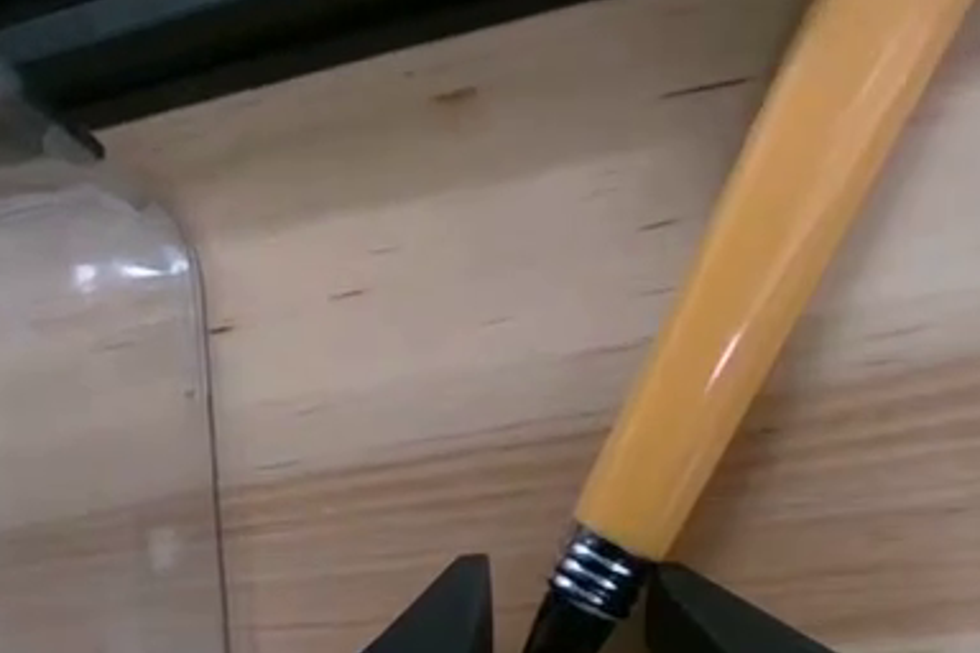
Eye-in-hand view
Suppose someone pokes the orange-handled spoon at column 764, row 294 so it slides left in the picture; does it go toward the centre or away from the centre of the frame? toward the centre
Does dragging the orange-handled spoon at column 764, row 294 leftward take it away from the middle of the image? no
